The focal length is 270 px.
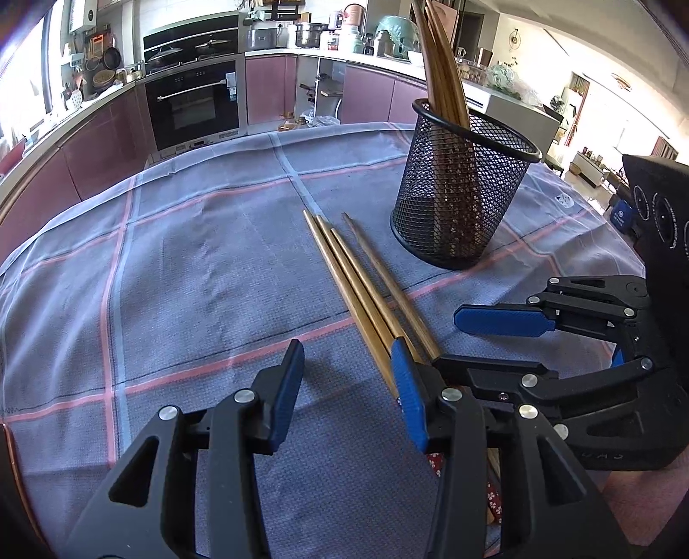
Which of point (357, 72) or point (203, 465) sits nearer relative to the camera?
point (203, 465)

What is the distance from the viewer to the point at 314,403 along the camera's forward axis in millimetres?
112

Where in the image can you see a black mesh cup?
(461, 189)

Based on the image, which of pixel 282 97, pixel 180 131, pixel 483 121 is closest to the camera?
pixel 483 121

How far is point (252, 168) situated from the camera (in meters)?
0.231

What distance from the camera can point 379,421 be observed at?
110 mm

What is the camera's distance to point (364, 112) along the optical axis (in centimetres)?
105.5

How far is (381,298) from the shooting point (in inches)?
5.96

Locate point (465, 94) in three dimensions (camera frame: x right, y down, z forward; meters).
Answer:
(0.336, -0.518, 0.563)

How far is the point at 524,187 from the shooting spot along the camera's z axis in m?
0.288

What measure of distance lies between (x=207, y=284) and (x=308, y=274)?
0.063 m

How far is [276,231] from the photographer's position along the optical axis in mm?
182

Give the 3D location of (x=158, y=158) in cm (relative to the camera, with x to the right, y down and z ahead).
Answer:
(-159.7, -100.5, 165.0)

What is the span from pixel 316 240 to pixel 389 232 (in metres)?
0.055

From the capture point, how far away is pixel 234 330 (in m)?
0.130

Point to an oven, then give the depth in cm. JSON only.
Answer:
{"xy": [194, 108], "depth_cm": 152.9}

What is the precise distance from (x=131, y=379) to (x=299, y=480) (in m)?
0.102

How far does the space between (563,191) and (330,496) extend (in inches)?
19.59

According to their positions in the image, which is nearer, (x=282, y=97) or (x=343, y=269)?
(x=343, y=269)
